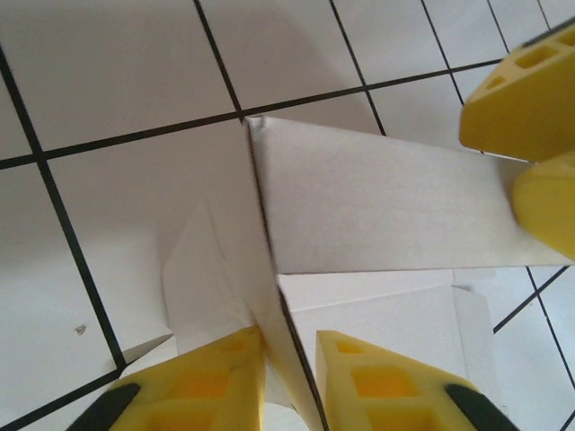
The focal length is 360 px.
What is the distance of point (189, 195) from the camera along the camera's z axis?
180 millimetres

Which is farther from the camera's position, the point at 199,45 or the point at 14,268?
the point at 199,45

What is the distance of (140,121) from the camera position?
17.6cm

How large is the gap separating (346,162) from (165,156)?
13.5 centimetres

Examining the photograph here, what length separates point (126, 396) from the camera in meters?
0.060

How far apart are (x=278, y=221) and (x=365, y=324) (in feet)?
0.576

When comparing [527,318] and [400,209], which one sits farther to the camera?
[527,318]

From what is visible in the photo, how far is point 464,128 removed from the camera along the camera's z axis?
120 mm

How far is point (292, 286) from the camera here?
19.5 centimetres

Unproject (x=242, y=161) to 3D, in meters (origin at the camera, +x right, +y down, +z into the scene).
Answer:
(-0.008, -0.010, 0.062)

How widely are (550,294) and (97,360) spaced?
1.132 feet

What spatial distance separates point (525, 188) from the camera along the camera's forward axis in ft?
0.266

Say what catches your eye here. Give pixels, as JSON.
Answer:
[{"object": "upright end wall", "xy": [285, 314]}]

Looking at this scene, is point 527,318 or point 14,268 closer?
point 14,268

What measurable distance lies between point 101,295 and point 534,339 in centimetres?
31.5

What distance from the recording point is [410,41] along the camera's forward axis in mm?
280

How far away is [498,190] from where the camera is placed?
84 mm

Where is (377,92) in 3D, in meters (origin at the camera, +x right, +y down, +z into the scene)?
(0.066, -0.089, 0.253)
